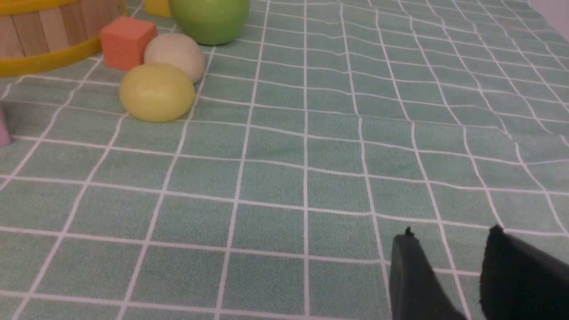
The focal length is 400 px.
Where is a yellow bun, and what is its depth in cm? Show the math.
Position in the image: (157, 94)
Endpoints: (157, 63), (157, 122)
Size in the image = 122 − 63 = 59 px
Actual size ≈ 4.5 cm
Distance from the camera = focal length × actual size ÷ size in the image = 400 × 4.5 ÷ 59 = 30.5 cm
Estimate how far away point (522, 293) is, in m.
0.089
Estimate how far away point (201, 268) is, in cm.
22.8
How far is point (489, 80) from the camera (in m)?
0.431
